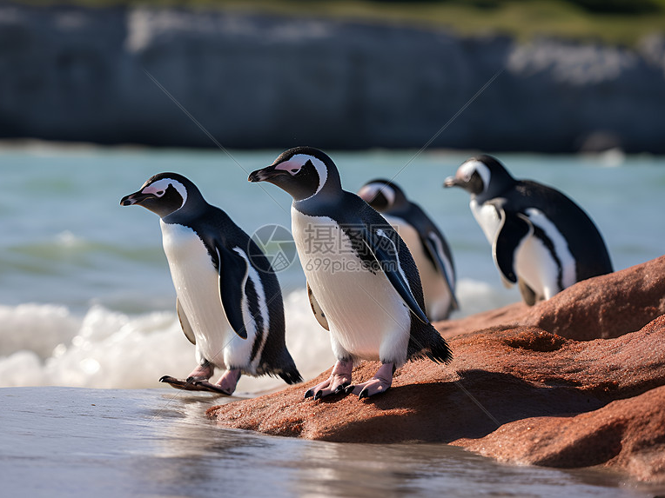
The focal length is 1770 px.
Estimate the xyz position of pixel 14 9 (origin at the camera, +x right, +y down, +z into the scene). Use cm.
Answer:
(-1329, -1000, 7399)

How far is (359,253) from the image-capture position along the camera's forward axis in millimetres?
6024

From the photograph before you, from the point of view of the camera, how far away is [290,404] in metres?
6.22

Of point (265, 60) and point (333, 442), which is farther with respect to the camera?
point (265, 60)

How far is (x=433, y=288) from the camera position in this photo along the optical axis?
1268 centimetres

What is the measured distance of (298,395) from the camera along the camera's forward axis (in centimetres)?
641

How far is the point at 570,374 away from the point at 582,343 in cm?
68

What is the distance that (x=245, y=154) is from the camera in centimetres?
7554

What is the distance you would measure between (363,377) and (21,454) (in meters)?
1.95

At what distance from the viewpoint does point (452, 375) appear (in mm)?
6065

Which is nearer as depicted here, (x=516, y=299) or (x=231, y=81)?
(x=516, y=299)

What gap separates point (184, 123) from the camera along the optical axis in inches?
2937

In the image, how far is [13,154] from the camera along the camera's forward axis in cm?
6044

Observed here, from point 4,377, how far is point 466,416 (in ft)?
15.9

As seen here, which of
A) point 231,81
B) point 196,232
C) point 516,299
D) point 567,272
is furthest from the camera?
point 231,81

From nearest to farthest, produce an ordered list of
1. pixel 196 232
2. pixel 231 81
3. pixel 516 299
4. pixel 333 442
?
pixel 333 442 < pixel 196 232 < pixel 516 299 < pixel 231 81

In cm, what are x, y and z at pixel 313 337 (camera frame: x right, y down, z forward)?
(-12, 56, 1112)

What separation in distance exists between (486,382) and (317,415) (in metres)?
0.58

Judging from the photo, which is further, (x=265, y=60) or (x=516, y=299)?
(x=265, y=60)

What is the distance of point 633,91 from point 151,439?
75.4 meters

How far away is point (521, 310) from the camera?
9928mm

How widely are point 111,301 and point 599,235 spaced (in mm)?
5815

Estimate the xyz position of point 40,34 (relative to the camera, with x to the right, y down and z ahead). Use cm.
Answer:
(-1216, -895, 7375)
